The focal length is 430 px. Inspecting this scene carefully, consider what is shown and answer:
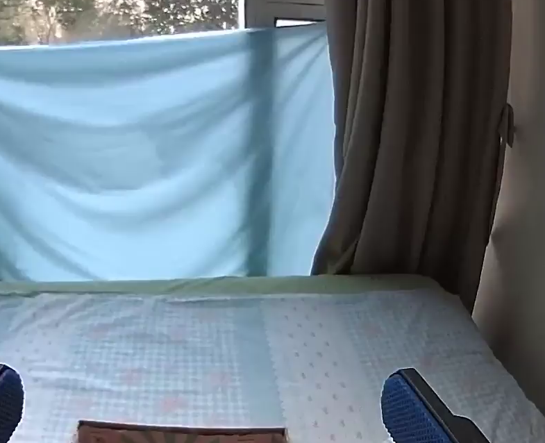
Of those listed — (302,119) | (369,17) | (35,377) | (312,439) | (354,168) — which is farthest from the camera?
(302,119)

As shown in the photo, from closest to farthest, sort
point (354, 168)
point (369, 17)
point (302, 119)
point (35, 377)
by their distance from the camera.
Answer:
point (35, 377)
point (369, 17)
point (354, 168)
point (302, 119)

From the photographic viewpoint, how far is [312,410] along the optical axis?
0.721m

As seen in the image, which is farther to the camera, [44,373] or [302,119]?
[302,119]

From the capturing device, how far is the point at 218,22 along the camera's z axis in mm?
1080

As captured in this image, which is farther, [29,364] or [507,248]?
[507,248]

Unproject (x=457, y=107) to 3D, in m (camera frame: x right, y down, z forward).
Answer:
(0.483, -0.293, 1.008)

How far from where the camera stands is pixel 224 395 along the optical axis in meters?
0.742

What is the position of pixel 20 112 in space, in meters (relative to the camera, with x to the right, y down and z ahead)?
(-0.697, -0.324, 1.030)

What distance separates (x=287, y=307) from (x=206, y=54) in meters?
0.679

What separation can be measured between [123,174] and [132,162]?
0.144ft

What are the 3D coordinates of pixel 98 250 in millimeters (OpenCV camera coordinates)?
(-525, 84, 1218)

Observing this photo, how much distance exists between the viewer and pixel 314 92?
1146mm

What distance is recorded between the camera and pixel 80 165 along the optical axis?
111.7cm

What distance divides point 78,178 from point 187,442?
2.774 ft

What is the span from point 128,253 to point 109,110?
1.420ft

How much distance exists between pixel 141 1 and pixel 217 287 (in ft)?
2.614

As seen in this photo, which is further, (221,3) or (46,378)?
(221,3)

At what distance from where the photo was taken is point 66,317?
89.3 cm

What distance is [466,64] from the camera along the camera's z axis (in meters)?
0.965

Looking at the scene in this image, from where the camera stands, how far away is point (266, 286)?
106.8 cm

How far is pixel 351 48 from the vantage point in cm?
95.4

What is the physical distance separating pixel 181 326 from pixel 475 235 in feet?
2.678
